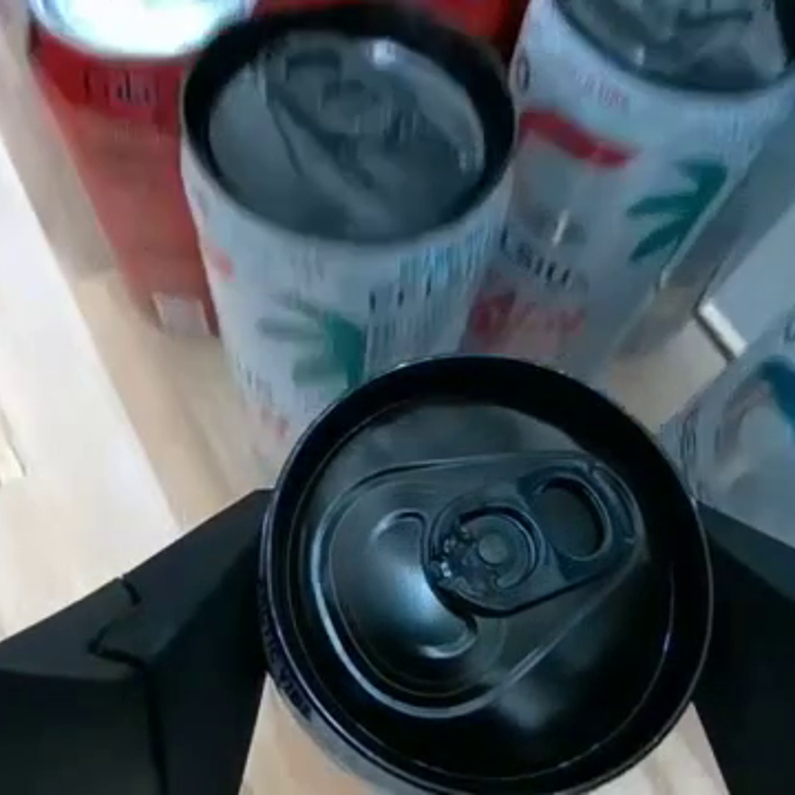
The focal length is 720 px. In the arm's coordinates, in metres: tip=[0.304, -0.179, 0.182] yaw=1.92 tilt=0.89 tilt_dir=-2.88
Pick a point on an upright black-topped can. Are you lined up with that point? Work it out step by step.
Upright black-topped can: pixel (486, 579)
Spot straight below the gripper: (472, 523)
Gap right in the picture ≈ -0.002 m
Gap up in the picture ≈ -0.013 m
Picture right, in the arm's axes = (cos(yaw), sin(yaw)) = (cos(1.92), sin(1.92)) = (-0.342, 0.940)
Picture up, in the arm's axes = (-sin(yaw), cos(yaw)) = (-0.940, -0.342)
Move = gap right × picture right + gap up × picture up = -0.002 × (-0.342, 0.940) + (-0.013) × (-0.940, -0.342) = (0.013, 0.003) m
Target = tip + move = (0.304, -0.179) + (0.013, 0.003) = (0.317, -0.176) m
Length of the move = √(0.013² + 0.003²) = 0.013 m
Lined up (within 0.02 m)? 0.013 < 0.02, so yes
